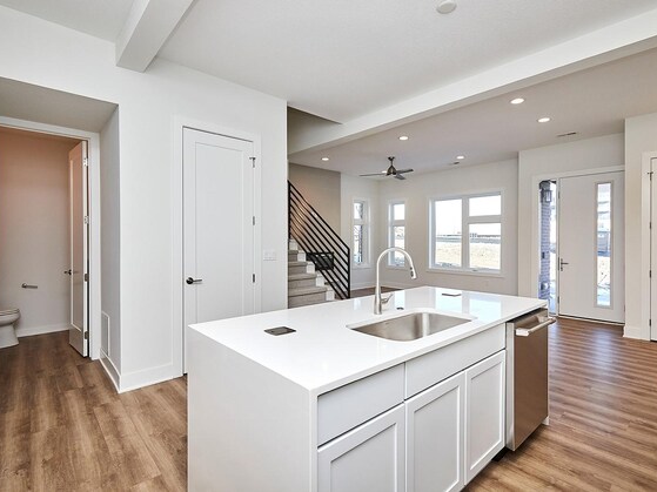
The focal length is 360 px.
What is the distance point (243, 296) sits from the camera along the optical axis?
3.79 meters

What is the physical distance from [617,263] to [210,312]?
18.5 feet

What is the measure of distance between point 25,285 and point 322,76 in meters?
4.60

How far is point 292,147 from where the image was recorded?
5949 mm

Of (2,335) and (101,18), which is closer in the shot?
(101,18)

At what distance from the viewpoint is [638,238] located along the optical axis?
4.39 m

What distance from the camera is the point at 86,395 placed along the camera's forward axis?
10.0 ft

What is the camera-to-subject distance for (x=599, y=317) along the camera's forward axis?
526 centimetres

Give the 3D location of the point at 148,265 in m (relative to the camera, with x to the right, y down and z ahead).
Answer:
(-1.58, 0.18, 3.25)

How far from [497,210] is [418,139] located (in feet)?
9.36

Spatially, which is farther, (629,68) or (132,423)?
(629,68)

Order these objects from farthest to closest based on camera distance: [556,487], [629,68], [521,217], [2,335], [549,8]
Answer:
1. [521,217]
2. [2,335]
3. [629,68]
4. [549,8]
5. [556,487]

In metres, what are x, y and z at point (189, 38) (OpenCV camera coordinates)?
(-1.11, -1.68, 2.95)

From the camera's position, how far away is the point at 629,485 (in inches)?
70.9

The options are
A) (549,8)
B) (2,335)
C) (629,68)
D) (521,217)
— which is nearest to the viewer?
(549,8)

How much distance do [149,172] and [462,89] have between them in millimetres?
3108

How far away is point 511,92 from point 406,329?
2.99 m

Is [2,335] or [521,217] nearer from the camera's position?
[2,335]

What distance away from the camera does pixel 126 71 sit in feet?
10.3

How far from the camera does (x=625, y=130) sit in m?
4.46

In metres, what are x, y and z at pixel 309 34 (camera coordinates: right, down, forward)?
(-0.14, -1.69, 2.86)

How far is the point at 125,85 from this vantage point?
10.3 ft

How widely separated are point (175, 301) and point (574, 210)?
581cm
